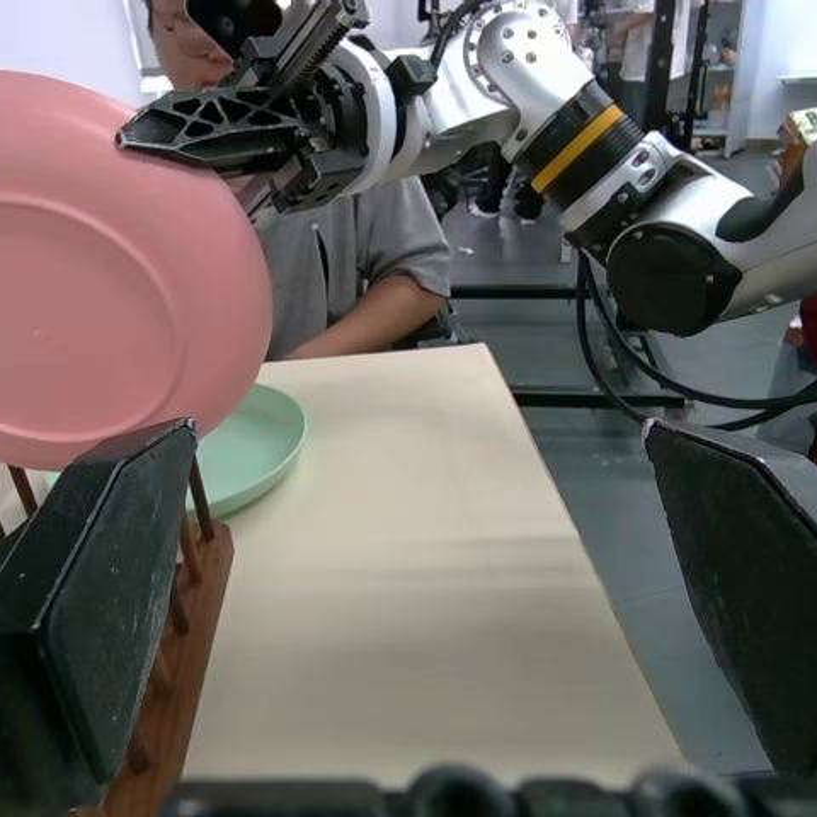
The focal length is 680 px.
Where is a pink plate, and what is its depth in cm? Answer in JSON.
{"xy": [45, 290], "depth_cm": 24.2}
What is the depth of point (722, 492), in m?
0.081
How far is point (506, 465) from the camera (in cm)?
47.7
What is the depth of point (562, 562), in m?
0.383
